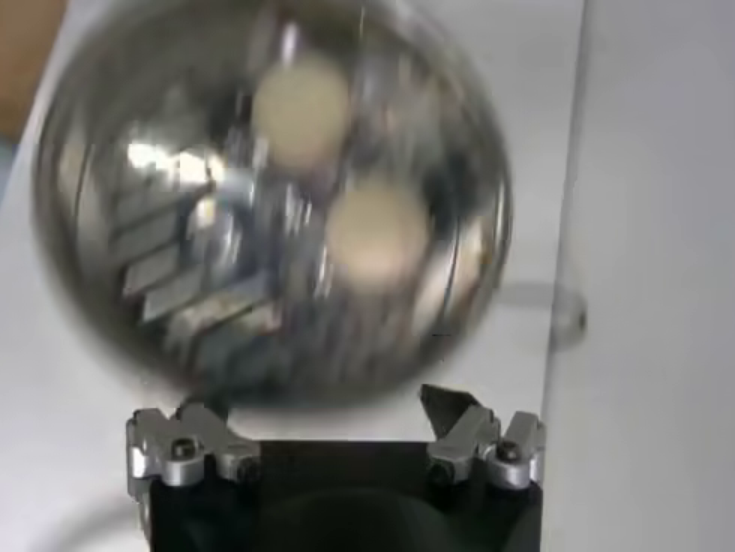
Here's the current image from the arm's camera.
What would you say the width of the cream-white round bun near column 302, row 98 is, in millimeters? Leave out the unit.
73

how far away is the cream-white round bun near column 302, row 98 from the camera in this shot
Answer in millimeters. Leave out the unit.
365

